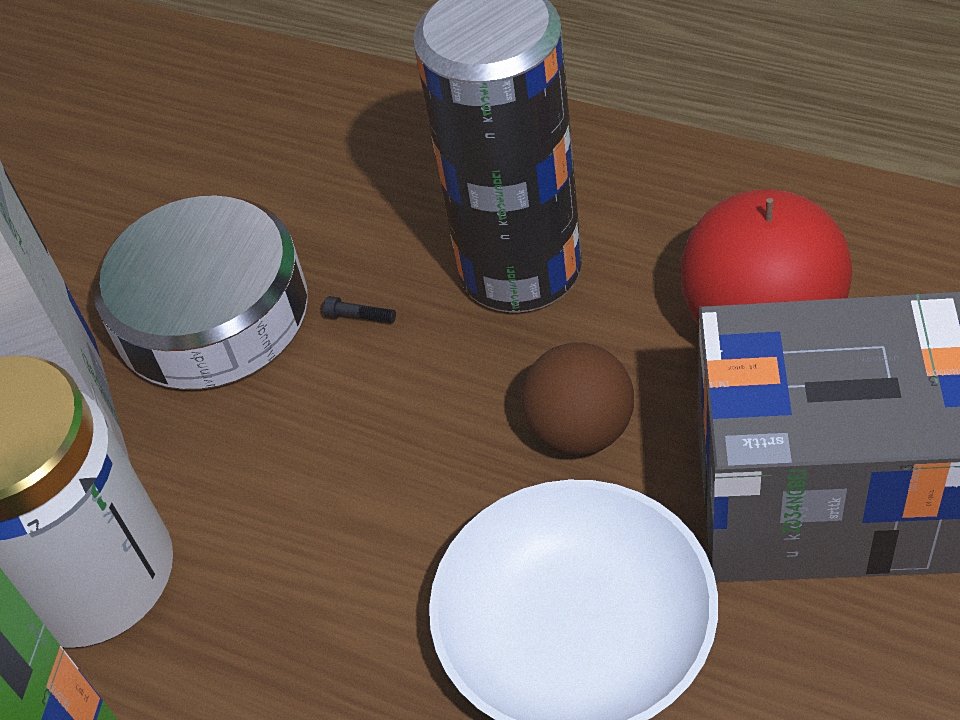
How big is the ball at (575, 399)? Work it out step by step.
True size ≈ 4.2 cm
Opposite edges: (521, 399), (633, 399)
Size in the image = 633 - 521 = 112 px
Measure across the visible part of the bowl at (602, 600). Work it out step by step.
True size ≈ 9.8 cm
Opposite edges: (430, 600), (717, 600)
Size in the image = 717 - 430 = 287 px
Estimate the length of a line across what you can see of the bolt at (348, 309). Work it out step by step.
True size ≈ 3.1 cm
Opposite edges: (323, 305), (395, 317)
Size in the image = sqrt((395 - 323)^2 + (317 - 305)^2) = 73 px
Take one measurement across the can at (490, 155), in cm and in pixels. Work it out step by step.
True size ≈ 5.2 cm
Opposite edges: (436, 160), (571, 148)
Size in the image = sqrt((571 - 436)^2 + (160 - 148)^2) = 136 px
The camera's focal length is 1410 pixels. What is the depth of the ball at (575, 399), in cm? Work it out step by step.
Depth = focal length * true size / size in the image = 1410 * 4.2 / 112 = 52.9 cm
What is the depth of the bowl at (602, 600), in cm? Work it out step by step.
Depth = focal length * true size / size in the image = 1410 * 9.8 / 287 = 48.1 cm
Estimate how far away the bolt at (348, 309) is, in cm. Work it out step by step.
Depth = focal length * true size / size in the image = 1410 * 3.1 / 73 = 59.9 cm
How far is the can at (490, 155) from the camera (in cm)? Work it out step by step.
Depth = focal length * true size / size in the image = 1410 * 5.2 / 136 = 53.9 cm
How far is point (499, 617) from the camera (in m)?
0.501
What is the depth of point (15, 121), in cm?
70.6
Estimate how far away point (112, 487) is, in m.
0.474
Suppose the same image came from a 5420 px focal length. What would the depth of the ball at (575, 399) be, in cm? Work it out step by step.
Depth = focal length * true size / size in the image = 5420 * 4.2 / 112 = 203.2 cm
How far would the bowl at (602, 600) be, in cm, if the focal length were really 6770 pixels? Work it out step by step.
Depth = focal length * true size / size in the image = 6770 * 9.8 / 287 = 231.2 cm
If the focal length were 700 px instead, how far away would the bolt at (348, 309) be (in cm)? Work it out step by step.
Depth = focal length * true size / size in the image = 700 * 3.1 / 73 = 29.7 cm
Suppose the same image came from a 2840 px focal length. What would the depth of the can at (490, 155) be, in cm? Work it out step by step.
Depth = focal length * true size / size in the image = 2840 * 5.2 / 136 = 108.6 cm
